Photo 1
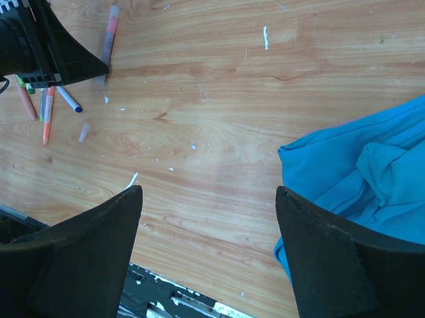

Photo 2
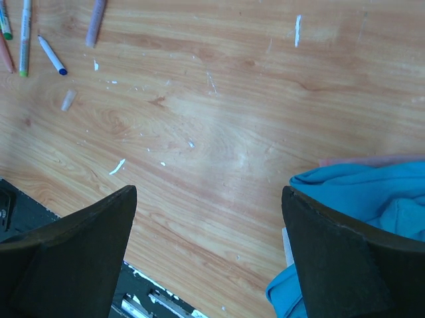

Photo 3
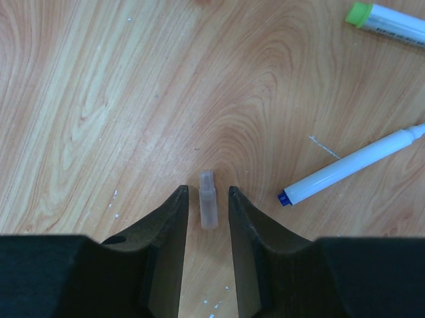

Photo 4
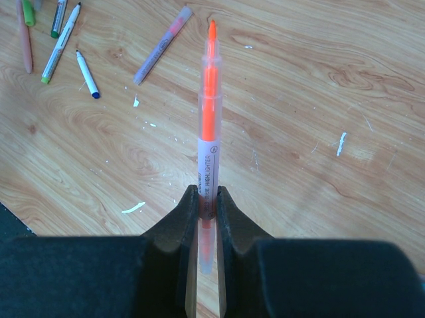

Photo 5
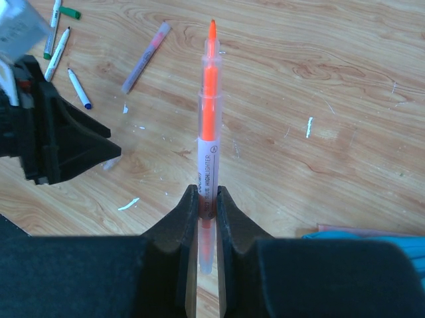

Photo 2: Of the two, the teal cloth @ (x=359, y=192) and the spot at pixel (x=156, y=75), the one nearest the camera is the teal cloth @ (x=359, y=192).
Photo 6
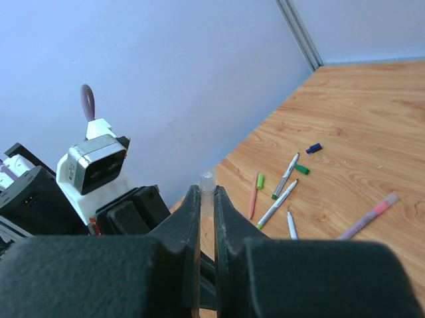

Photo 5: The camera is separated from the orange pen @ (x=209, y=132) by 107 millimetres.
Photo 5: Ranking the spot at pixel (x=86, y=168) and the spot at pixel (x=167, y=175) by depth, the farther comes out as the spot at pixel (x=167, y=175).
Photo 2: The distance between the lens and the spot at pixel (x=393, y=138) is 193 millimetres.
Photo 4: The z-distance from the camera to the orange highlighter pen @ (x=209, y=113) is 102 millimetres.
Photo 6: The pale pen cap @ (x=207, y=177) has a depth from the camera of 139 millimetres.
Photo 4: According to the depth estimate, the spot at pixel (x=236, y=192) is 289 millimetres from the camera.
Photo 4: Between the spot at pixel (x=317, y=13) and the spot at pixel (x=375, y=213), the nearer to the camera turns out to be the spot at pixel (x=375, y=213).
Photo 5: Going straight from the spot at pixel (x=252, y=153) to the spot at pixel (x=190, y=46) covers 181 millimetres.
